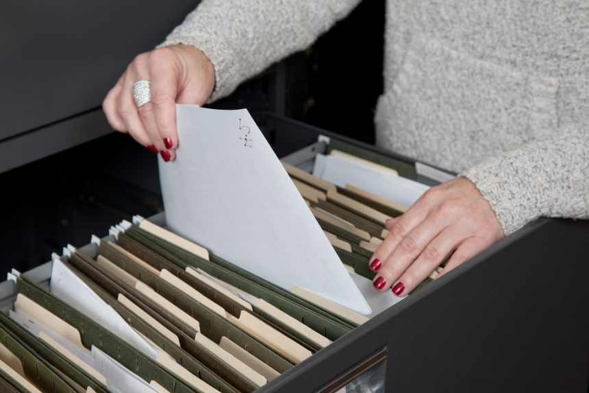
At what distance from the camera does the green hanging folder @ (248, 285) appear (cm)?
roughly 122.2 cm

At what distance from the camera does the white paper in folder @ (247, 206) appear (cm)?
roughly 119.2 cm

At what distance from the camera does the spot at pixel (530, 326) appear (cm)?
roughly 128.8 cm

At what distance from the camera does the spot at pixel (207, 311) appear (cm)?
roughly 116.8 cm

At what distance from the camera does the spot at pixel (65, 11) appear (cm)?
roughly 133.1 cm

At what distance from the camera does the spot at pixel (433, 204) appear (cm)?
roughly 127.8 cm

